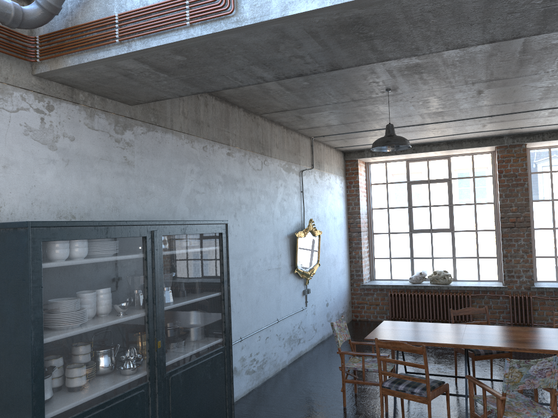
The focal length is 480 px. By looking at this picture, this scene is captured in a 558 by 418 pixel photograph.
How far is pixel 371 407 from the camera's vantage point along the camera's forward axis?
580cm

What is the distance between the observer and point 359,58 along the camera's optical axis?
3559mm

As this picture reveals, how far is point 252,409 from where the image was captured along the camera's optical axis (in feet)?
19.3

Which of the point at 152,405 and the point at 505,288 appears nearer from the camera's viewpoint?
the point at 152,405

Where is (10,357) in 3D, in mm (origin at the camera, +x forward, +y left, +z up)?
(2920, 1621, -900)

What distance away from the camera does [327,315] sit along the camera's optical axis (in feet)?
31.5

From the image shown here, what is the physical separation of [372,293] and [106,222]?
8.41m

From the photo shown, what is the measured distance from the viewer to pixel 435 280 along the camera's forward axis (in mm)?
10542

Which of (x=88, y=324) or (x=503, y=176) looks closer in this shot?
(x=88, y=324)

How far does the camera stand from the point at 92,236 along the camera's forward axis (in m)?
3.35

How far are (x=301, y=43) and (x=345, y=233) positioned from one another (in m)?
8.05

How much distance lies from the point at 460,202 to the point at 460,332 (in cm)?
588

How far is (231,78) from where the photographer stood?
3911mm

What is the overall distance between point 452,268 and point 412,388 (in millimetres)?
6631

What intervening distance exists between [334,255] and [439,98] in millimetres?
4443

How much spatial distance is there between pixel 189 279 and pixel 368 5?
9.19 ft

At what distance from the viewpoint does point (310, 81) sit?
5.68 meters

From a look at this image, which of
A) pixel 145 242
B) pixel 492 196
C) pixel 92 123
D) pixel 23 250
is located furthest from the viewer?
pixel 492 196

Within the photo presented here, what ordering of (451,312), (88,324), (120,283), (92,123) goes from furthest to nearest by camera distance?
(451,312) > (92,123) > (120,283) > (88,324)

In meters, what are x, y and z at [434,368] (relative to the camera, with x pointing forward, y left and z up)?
(7.22, -2.33, -2.39)

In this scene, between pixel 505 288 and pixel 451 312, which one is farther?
pixel 505 288

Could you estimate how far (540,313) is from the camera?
31.4ft

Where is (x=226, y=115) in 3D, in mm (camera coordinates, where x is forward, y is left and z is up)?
(6323, 681, 1230)
